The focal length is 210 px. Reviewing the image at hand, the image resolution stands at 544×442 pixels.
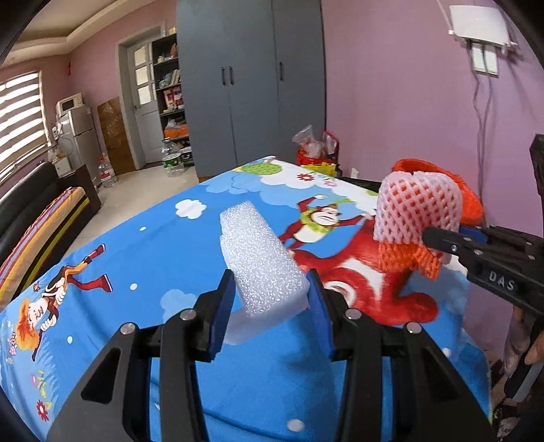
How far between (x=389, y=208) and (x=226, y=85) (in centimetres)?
174.0

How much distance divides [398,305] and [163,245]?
35.5 centimetres

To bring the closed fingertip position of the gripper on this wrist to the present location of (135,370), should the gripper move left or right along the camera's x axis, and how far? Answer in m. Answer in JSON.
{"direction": "left", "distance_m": 0.044}

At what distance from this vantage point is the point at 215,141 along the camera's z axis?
1706mm

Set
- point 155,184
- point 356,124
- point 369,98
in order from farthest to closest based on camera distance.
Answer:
point 155,184 > point 356,124 > point 369,98

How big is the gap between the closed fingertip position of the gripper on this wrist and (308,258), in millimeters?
155

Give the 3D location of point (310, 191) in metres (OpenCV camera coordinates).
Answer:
(0.081, -0.066, 0.424)

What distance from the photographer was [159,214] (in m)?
0.396

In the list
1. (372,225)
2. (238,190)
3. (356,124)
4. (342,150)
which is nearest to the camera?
(372,225)

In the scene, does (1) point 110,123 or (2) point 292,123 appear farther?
(1) point 110,123

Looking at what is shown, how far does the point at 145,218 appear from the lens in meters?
0.386

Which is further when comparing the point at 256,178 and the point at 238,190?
the point at 256,178

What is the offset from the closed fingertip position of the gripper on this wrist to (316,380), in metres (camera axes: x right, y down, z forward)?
(0.041, 0.110, 0.018)

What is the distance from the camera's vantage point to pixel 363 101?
36.69 inches

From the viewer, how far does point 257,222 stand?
0.147 meters

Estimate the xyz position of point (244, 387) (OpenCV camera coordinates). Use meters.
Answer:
(-0.024, 0.151, 0.148)

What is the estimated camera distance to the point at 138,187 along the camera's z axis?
210.0 cm

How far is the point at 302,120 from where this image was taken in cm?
164.2

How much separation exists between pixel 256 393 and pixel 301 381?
0.043 metres

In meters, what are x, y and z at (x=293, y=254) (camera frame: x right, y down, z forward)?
(0.031, 0.042, 0.286)

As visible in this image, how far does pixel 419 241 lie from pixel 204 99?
181.6 centimetres

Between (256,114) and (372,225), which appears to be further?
(256,114)

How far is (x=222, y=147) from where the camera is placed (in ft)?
5.705

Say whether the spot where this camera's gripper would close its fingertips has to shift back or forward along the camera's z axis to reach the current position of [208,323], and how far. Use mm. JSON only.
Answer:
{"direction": "back", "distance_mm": 62}

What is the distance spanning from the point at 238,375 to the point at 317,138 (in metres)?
1.878

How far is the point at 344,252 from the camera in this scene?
0.281 m

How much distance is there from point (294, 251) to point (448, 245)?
20.2 cm
